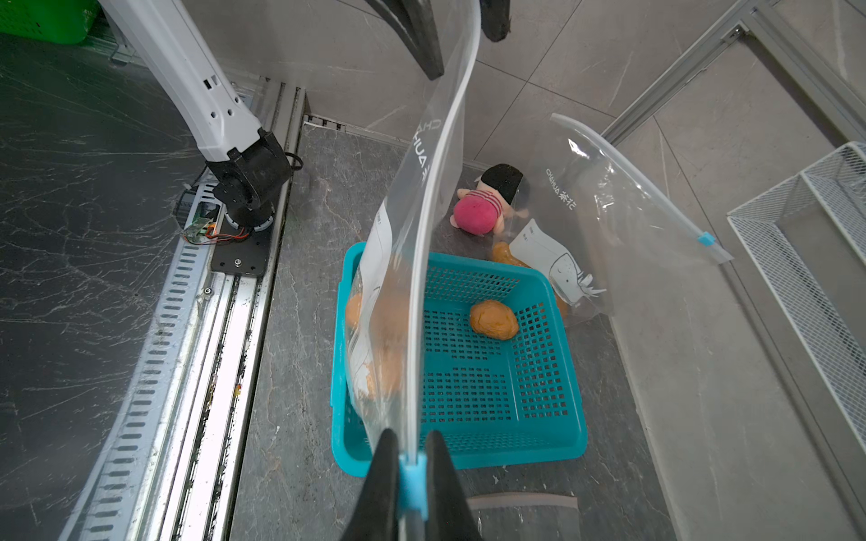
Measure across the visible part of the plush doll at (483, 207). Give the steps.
True span ≈ 15.7 cm
Edges: (476, 235), (494, 165)
Span in the image = √((494 − 476)² + (235 − 165)²) = 72 px
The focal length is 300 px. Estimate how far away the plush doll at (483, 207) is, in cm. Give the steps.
Distance from the camera = focal length × true span / span in the image = 300 × 15.7 / 72 = 65.4 cm
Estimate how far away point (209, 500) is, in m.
0.34
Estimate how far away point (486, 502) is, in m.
0.43
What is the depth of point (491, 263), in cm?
48.8
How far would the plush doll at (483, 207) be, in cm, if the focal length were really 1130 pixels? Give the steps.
Distance from the camera = focal length × true span / span in the image = 1130 × 15.7 / 72 = 246.4 cm
